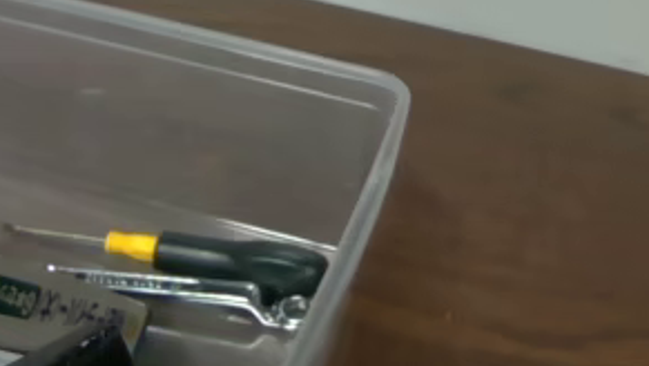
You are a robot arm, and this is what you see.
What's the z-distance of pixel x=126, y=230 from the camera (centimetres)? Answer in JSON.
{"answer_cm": 37.4}
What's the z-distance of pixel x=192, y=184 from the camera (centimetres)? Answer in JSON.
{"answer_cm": 38.0}
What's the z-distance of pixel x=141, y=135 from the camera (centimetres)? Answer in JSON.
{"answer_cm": 37.0}
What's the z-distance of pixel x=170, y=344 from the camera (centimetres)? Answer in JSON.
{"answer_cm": 32.1}
